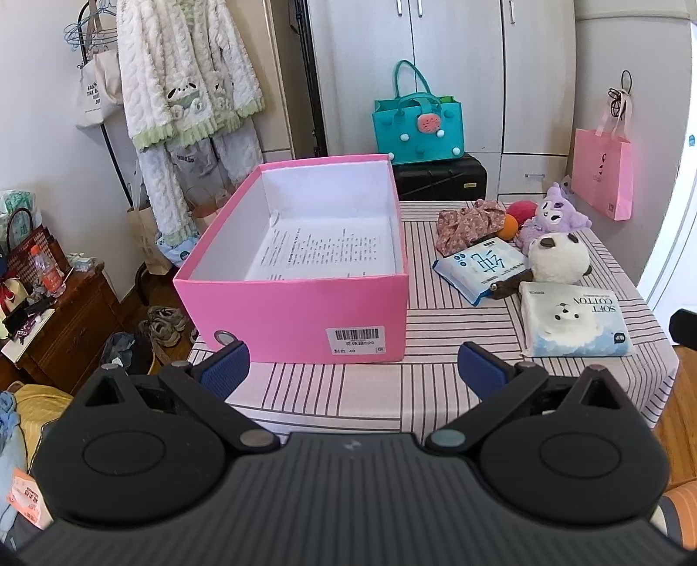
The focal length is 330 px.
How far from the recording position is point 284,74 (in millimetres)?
1151

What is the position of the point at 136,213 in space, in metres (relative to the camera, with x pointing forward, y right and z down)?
(1.210, -0.957, -0.247)

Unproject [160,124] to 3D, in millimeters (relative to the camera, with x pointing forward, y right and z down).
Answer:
(730, -530, -402)

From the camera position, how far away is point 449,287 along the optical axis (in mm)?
387

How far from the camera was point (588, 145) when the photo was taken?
0.881 metres

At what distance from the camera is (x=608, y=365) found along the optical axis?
0.256 metres

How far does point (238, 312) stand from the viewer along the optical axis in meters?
0.272

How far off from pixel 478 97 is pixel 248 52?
0.924 metres

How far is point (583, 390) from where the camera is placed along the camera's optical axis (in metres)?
0.065

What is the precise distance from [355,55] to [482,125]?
0.556m

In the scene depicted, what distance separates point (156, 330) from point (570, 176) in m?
1.911

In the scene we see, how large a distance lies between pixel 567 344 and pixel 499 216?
22.5cm

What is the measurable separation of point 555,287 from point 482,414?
33.6 centimetres

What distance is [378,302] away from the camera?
25.5cm

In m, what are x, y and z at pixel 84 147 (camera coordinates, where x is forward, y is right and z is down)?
(0.981, -1.160, -0.525)

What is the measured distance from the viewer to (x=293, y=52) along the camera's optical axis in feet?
3.846

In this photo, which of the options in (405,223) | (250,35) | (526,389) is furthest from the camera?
(250,35)

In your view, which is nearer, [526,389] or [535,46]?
[526,389]

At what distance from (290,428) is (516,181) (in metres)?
1.366

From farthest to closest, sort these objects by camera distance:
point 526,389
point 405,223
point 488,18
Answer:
point 488,18 → point 405,223 → point 526,389

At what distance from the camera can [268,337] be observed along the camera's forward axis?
29.0 cm

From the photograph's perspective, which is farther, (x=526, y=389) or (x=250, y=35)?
(x=250, y=35)

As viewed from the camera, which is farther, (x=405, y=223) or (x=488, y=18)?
(x=488, y=18)
